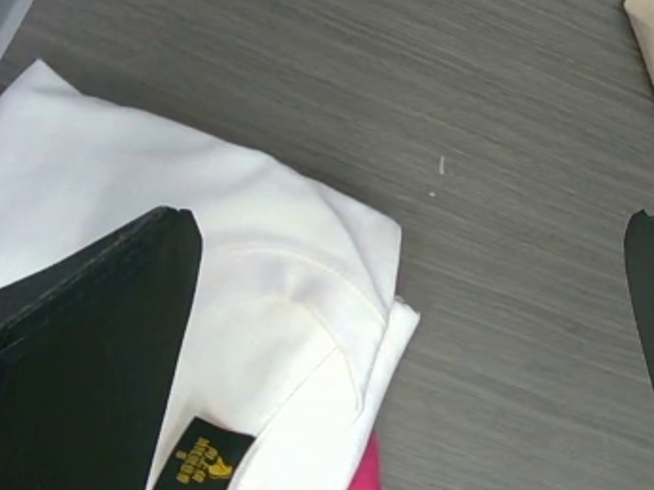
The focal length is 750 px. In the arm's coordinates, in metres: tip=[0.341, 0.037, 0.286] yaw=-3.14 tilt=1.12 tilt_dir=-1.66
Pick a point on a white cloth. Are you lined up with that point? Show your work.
White cloth: pixel (297, 335)
Where the gripper would land, going straight down: (329, 281)
Error right in the picture ≈ -0.014 m
Error up in the picture ≈ -0.025 m
Picture right, in the arm's axes = (cos(yaw), sin(yaw)) = (cos(-3.14), sin(-3.14)) = (-1.000, -0.002)
Picture up, in the arm's axes = (-sin(yaw), cos(yaw)) = (0.002, -1.000)
Move = error right × picture right + error up × picture up = -0.014 × (-1.000, -0.002) + (-0.025) × (0.002, -1.000) = (0.014, 0.025) m
New position = tip + move = (0.341, 0.037) + (0.014, 0.025) = (0.355, 0.062) m
Distance to move = √(0.014² + 0.025²) = 0.029 m
Lined up (within 0.02 m)? 0.029 ≥ 0.02, so no
